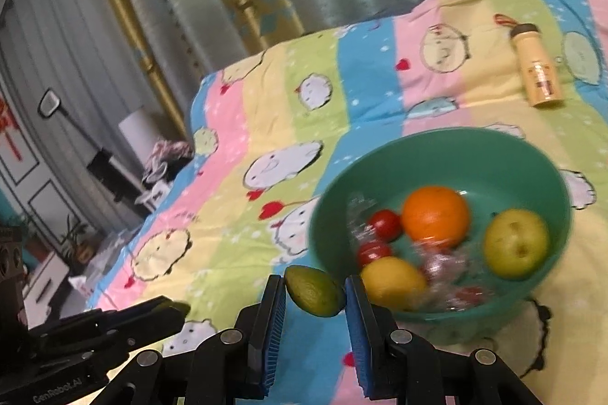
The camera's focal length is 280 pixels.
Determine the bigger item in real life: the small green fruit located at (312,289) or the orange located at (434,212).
orange
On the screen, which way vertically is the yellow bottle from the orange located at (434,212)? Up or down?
up
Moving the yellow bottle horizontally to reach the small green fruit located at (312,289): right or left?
left
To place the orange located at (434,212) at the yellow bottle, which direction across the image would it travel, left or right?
right
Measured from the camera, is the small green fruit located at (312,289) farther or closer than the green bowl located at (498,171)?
closer
